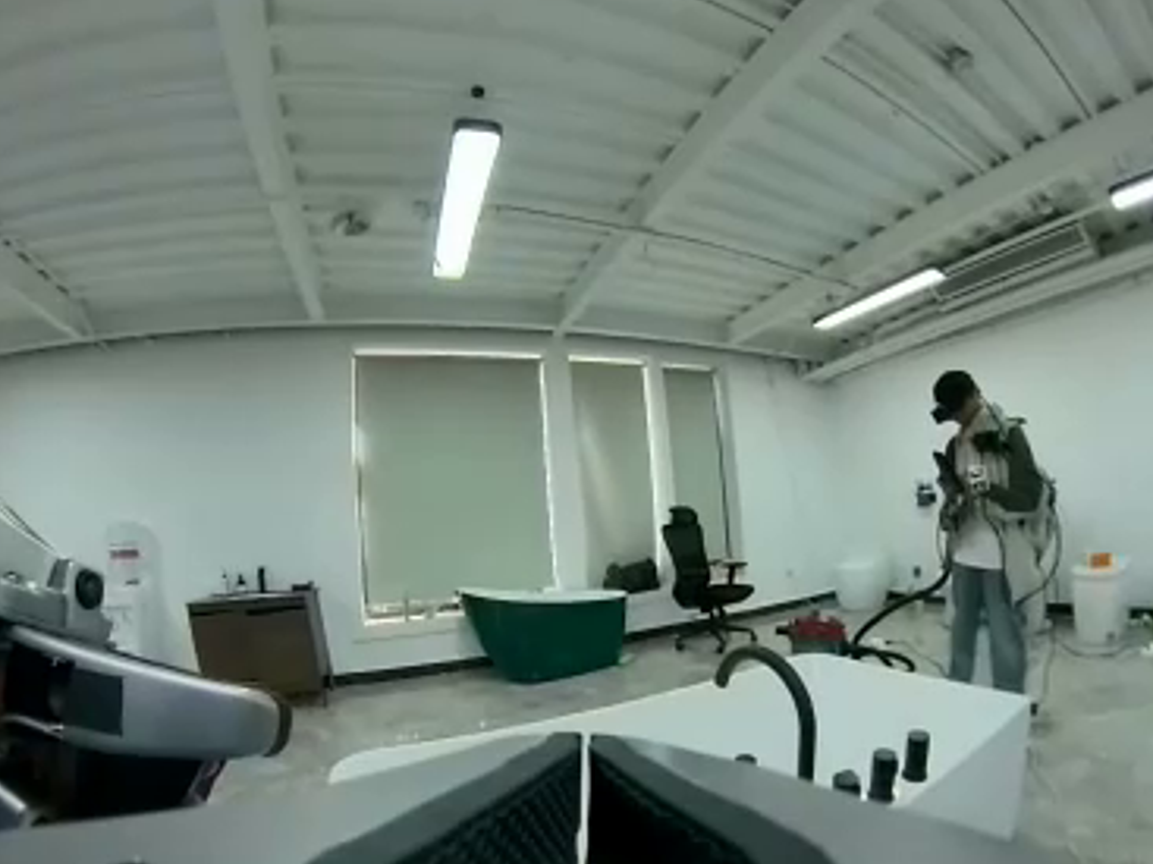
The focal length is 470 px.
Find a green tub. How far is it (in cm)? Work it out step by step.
Pixel: (545, 626)
Edges: (475, 636), (623, 636)
Apparent size = 623 - 475 = 148 px
True size ≈ 107.7 cm
Depth = focal length · true size / apparent size = 470 · 107.7 / 148 = 342.0 cm
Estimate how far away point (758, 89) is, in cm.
150.2
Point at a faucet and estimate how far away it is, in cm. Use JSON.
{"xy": [805, 730], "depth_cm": 60.0}
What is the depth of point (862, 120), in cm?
179.9
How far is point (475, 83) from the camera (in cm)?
160.6
